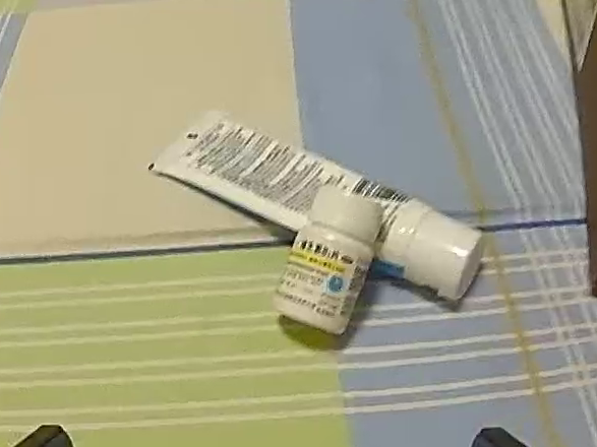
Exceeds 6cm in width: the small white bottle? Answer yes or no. no
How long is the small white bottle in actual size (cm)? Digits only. 4.9
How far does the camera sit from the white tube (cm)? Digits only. 32.0
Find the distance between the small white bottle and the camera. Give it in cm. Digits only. 25.6
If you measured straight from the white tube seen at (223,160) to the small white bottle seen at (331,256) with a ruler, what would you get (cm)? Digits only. 8.7
